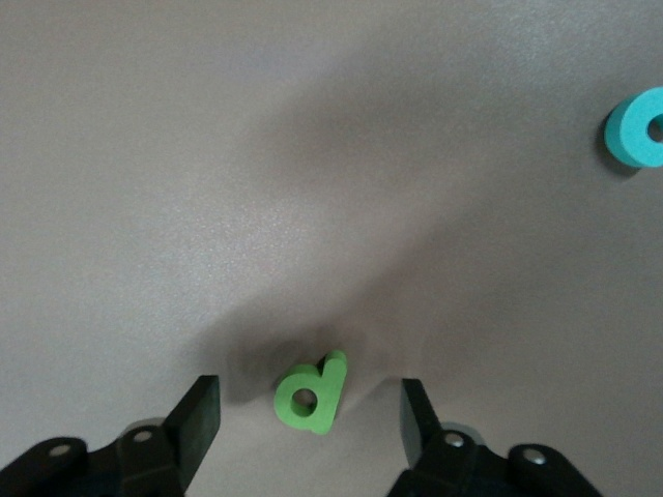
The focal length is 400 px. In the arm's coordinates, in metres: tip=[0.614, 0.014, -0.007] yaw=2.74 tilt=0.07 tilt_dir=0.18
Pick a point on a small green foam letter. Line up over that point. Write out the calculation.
Small green foam letter: at (323, 378)
Going straight down, the gripper lands at: (309, 404)
Offset right in the image ≈ 0.007 m
Offset up in the image ≈ 0.016 m
Image right, in the arm's axes = (cos(yaw), sin(yaw)) = (cos(2.74), sin(2.74)) = (-0.920, 0.391)
Image up, in the arm's axes = (-sin(yaw), cos(yaw)) = (-0.391, -0.920)
Move = offset right × image right + offset up × image up = 0.007 × (-0.920, 0.391) + 0.016 × (-0.391, -0.920) = (-0.013, -0.012) m
Goal = tip + move = (0.614, 0.014) + (-0.013, -0.012) = (0.601, 0.002) m
Length of the move = √((-0.013)² + (-0.012)²) = 0.018 m
Lined up before moving (within 0.02 m)? 0.018 < 0.02, so yes
